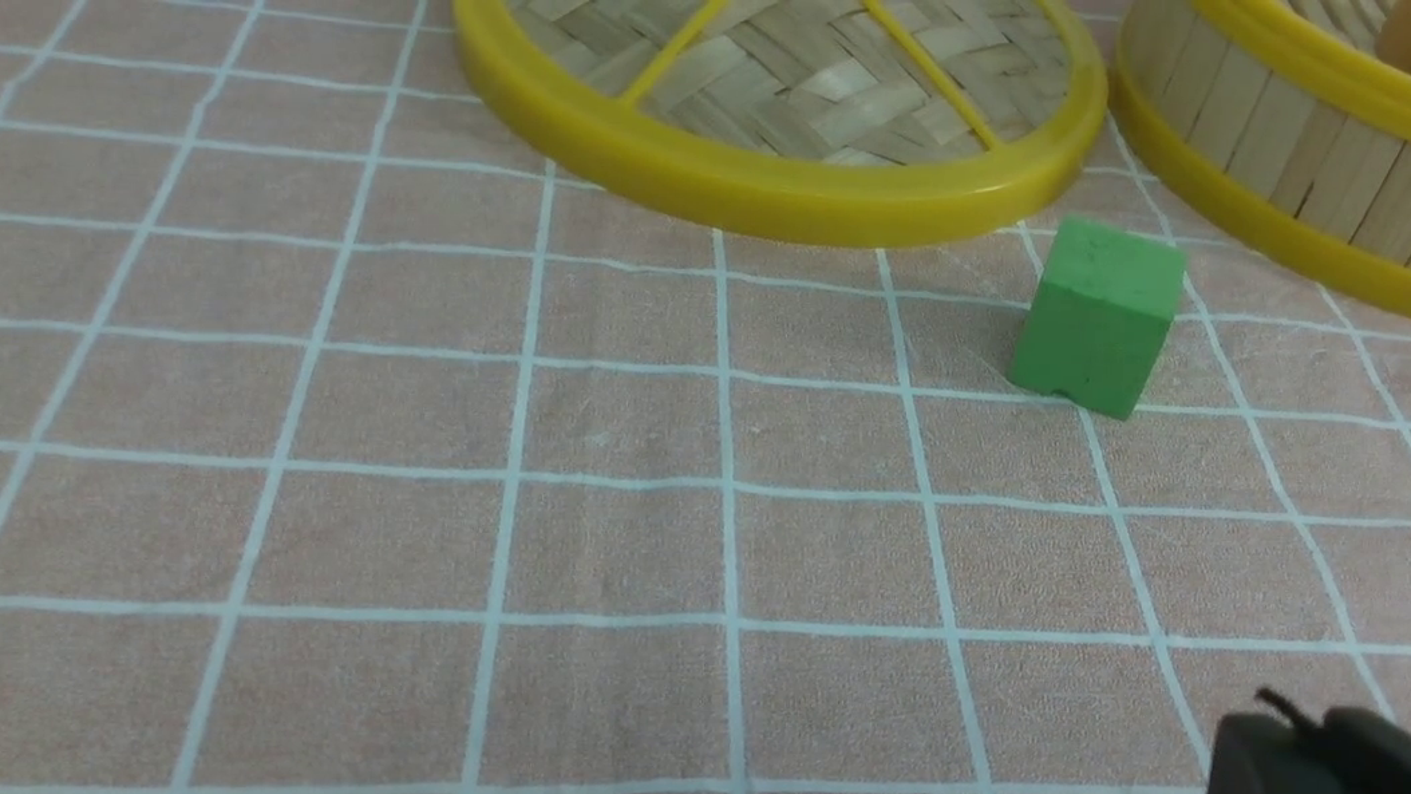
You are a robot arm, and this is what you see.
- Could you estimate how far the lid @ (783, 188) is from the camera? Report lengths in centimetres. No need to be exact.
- 34 centimetres
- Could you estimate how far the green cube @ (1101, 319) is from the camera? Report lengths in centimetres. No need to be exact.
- 30 centimetres
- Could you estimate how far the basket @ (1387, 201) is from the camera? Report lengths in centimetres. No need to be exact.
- 36 centimetres
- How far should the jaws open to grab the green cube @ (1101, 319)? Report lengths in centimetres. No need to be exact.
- 3 centimetres
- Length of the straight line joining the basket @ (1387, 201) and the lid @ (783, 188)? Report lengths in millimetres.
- 181 millimetres
